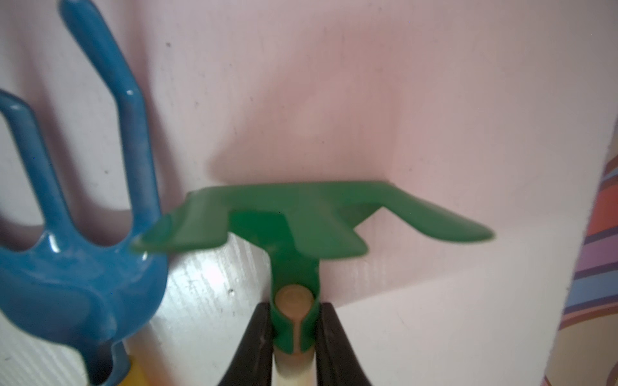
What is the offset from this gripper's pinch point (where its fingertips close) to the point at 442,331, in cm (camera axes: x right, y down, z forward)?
(7.1, 1.4, 1.4)

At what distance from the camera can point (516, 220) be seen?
0.092 m

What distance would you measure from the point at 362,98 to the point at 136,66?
0.226 feet

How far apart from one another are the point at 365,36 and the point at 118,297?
0.124 metres

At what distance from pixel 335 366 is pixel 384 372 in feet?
0.241

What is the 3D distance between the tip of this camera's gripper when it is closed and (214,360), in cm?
4.9

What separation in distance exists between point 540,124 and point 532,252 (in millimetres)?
55

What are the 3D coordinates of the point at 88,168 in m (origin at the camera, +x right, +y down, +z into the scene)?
(-0.069, -0.007, 0.071)

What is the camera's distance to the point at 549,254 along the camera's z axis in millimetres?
100

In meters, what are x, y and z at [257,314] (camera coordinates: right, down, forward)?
(-0.017, 0.044, 0.084)

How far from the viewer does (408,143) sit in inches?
3.06

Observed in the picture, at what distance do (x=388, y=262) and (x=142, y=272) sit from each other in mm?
98

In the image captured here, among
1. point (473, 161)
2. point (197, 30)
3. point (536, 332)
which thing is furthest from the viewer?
point (536, 332)

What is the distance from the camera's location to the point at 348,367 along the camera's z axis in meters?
0.064

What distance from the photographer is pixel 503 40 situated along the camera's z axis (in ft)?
0.228

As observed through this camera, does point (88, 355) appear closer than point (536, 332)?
Yes

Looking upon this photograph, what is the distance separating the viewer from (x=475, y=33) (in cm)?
6.8

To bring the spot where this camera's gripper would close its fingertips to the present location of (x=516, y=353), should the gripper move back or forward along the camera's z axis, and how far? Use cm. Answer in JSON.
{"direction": "forward", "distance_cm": 2.5}

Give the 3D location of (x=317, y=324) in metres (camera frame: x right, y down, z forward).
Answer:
(0.007, 0.046, 0.081)

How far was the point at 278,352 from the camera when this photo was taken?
0.253ft

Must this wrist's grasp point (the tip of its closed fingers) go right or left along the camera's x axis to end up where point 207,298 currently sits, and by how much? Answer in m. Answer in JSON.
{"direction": "left", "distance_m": 0.040}

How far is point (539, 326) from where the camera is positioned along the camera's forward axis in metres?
0.115

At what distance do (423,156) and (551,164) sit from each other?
0.179 ft

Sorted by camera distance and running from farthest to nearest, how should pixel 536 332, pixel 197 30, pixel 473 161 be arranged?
pixel 536 332, pixel 473 161, pixel 197 30

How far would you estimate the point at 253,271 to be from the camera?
0.294 ft

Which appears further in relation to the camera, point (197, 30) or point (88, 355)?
point (88, 355)

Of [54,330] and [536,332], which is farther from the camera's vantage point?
[536,332]
